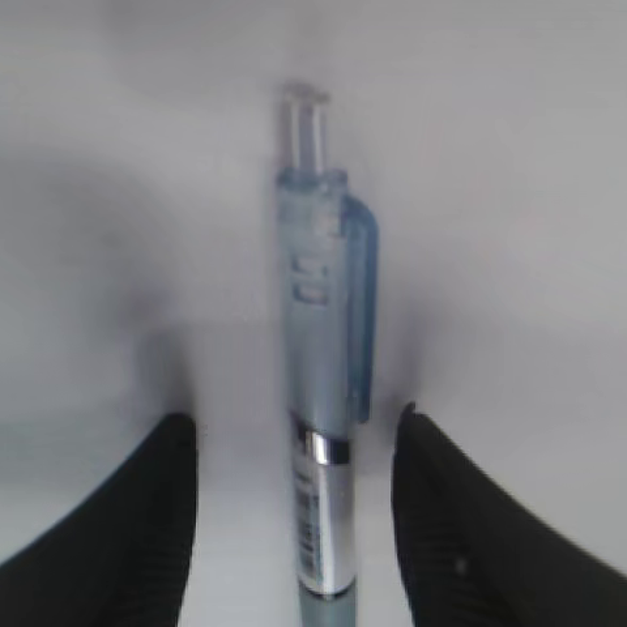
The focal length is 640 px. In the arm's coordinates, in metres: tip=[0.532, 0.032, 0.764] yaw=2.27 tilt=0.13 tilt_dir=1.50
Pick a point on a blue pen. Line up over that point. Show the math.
Blue pen: at (327, 227)
Where the gripper would land: (297, 461)
Error right in the picture ≈ 0.004 m
Error up in the picture ≈ 0.049 m
Picture right, in the arm's axes = (cos(yaw), sin(yaw)) = (cos(2.27), sin(2.27)) = (-0.644, 0.765)
Picture up, in the arm's axes = (-sin(yaw), cos(yaw)) = (-0.765, -0.644)
Move = error right * picture right + error up * picture up = 0.004 * (-0.644, 0.765) + 0.049 * (-0.765, -0.644) = (-0.040, -0.028) m
Goal = tip + move = (0.532, 0.032) + (-0.040, -0.028) = (0.492, 0.004) m
Distance to move = sqrt((-0.040)^2 + (-0.028)^2) = 0.049 m
Lined up to begin with (within 0.02 m)? 0.049 >= 0.02, so no
